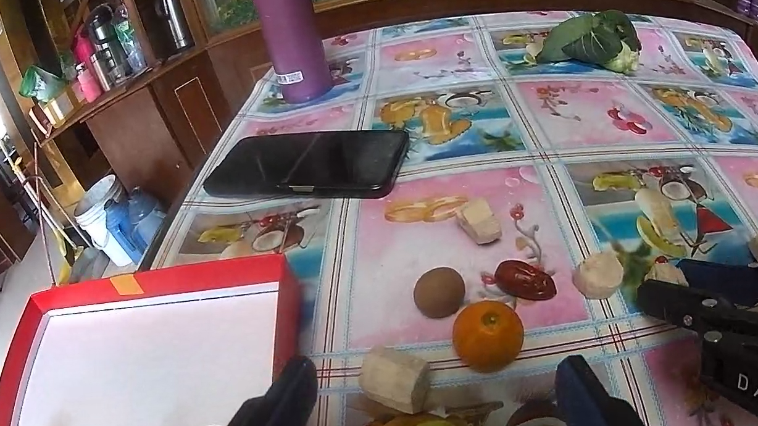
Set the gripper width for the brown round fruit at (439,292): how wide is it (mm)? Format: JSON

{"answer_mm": 25}

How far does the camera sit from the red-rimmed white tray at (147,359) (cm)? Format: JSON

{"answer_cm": 17.3}

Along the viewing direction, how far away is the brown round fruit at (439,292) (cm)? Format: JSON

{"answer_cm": 18.1}

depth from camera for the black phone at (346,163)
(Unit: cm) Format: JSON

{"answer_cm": 27.1}

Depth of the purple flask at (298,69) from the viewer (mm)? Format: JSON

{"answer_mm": 363}

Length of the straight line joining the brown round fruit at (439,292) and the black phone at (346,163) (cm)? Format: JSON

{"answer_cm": 14.2}

